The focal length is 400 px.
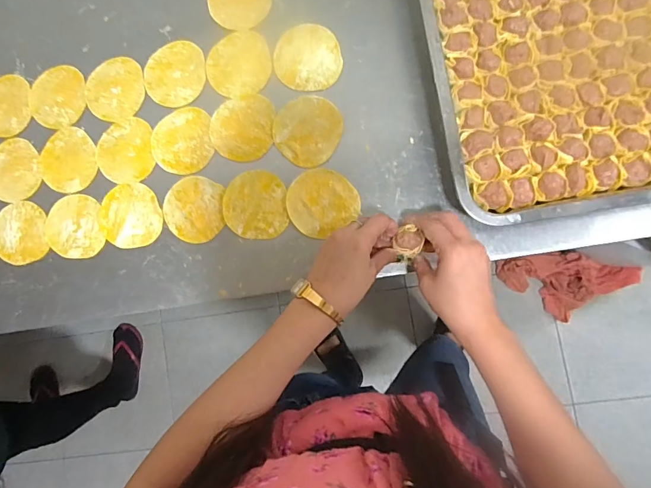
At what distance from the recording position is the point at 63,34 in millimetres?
493

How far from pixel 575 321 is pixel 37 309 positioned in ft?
4.276

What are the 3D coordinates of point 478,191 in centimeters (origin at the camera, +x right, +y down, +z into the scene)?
(15.9, -5.6, 45.1)

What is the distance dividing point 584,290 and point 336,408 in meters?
1.084

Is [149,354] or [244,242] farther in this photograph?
[149,354]

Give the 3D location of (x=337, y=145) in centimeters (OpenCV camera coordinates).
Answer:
(1.2, -11.7, 48.4)

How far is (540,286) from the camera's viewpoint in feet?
4.028

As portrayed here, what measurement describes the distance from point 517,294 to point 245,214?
1.009 m

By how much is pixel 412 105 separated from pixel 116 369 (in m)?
1.175

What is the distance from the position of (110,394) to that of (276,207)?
1.064m

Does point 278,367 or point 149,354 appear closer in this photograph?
point 278,367

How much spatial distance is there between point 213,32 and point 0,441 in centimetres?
86.1

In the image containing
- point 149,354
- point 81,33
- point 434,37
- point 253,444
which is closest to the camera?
point 253,444

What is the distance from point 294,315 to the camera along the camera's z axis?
0.389 metres

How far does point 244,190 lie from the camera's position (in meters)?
0.480

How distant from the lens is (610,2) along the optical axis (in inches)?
18.33

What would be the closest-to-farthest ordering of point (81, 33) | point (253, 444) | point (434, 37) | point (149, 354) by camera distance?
point (253, 444)
point (434, 37)
point (81, 33)
point (149, 354)

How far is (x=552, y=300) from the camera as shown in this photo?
1223 millimetres

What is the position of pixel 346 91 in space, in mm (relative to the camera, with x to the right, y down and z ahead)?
(22, -182, 490)

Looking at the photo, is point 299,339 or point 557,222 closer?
point 299,339

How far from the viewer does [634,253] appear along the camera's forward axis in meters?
1.237

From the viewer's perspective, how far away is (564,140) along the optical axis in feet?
1.483

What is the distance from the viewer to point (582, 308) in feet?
3.974
